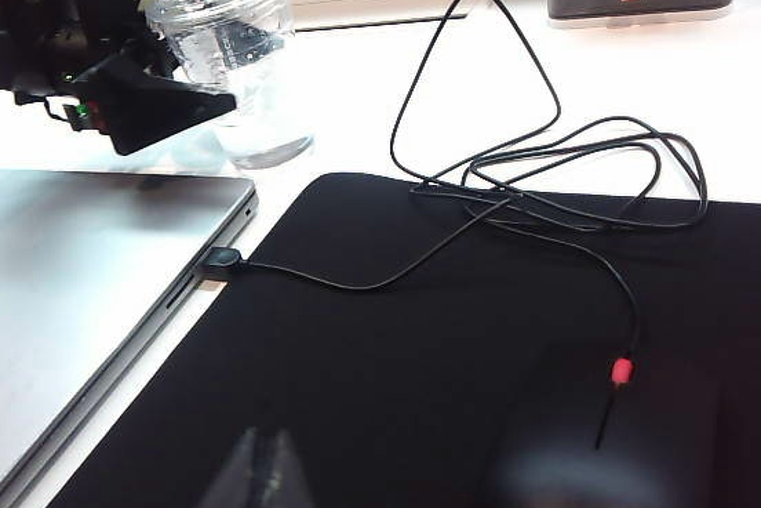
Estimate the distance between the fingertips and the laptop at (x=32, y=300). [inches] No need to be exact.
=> roughly 12 inches
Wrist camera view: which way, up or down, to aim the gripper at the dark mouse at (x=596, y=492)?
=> down
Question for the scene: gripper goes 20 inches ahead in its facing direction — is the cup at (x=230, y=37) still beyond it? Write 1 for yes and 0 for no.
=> 0
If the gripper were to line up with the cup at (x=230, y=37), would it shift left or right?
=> left
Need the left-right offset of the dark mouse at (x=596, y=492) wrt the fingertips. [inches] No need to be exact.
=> right by 3 inches
